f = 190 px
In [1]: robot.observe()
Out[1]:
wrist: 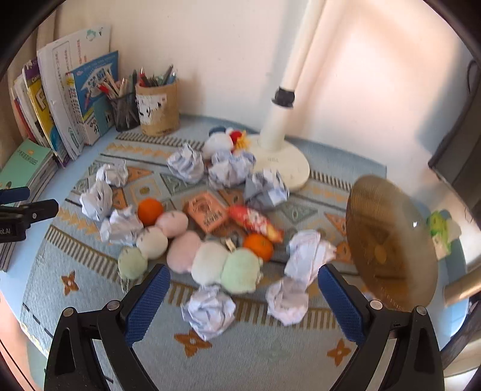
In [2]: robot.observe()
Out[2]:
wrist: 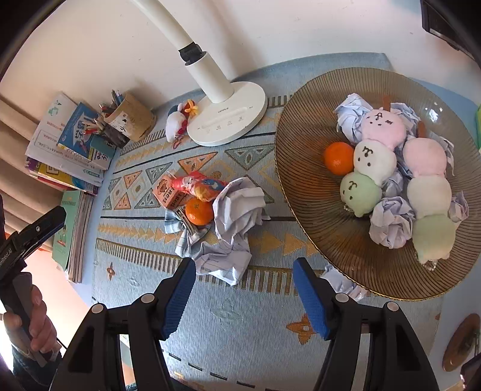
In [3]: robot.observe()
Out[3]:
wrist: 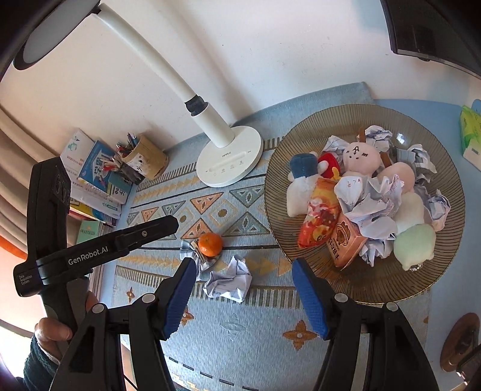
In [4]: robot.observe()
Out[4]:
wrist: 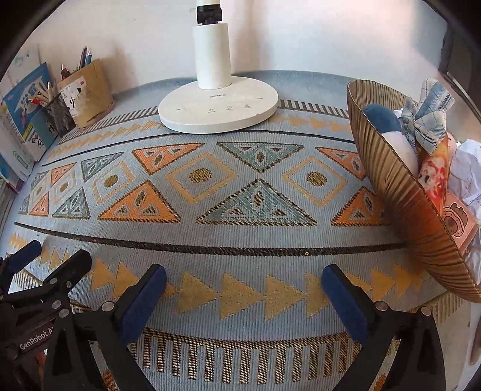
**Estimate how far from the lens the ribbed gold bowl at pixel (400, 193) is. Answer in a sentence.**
It's 7.3 cm away.

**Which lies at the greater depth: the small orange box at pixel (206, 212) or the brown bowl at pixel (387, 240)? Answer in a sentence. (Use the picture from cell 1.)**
That would be the brown bowl.

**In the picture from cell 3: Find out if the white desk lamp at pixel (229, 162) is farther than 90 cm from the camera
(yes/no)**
no

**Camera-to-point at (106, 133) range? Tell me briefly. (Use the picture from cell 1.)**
34.3 cm from the camera.

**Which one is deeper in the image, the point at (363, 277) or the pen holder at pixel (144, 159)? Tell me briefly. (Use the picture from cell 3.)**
the pen holder at pixel (144, 159)

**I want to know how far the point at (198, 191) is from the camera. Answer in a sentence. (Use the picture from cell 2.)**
I'd say 22.6 cm.

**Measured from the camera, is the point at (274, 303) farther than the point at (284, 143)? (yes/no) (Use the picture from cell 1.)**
no

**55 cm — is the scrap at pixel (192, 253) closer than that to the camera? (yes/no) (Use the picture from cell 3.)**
yes

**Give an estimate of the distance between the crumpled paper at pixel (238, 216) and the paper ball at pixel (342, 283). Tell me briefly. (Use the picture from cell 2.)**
Just about 11.6 cm.

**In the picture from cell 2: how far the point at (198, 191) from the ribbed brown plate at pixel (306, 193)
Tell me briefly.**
12.8 cm or so.

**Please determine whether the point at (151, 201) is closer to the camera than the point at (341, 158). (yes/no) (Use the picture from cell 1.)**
yes

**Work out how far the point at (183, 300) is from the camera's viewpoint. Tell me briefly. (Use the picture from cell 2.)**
9.1 cm.

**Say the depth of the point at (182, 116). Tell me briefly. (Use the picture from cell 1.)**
Somewhere near 39.6 cm.

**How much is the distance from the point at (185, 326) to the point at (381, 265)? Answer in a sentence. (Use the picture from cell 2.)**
That's roughly 26.1 cm.

